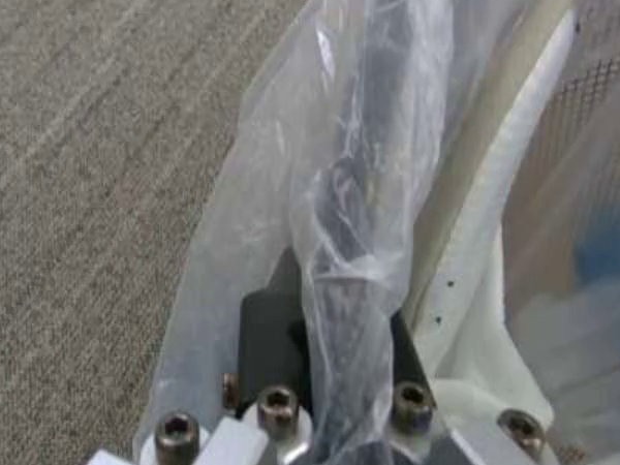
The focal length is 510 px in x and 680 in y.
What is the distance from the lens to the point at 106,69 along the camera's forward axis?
522 mm

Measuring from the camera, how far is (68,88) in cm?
50.2

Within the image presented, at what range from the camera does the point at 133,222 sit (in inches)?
18.32

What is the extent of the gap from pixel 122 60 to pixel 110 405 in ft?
0.92

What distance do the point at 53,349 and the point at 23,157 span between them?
5.95 inches

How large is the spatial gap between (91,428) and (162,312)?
0.10 m

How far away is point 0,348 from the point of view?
39.0 centimetres

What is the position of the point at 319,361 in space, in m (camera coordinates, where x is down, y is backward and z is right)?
(0.021, -0.107, 0.002)

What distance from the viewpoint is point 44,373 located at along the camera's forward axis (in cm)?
39.3

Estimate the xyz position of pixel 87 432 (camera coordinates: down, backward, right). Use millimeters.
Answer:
(120, -383, -179)

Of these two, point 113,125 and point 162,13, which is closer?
point 113,125

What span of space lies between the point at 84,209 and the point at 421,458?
0.43 m

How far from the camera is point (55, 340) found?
40.5cm

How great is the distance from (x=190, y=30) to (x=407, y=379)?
0.53m

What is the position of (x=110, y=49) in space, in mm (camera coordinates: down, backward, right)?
(-146, -533, -213)

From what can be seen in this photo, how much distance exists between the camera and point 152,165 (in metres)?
0.49

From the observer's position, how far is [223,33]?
582 millimetres

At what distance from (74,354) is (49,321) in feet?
0.11

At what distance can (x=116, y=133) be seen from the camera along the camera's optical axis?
497 millimetres
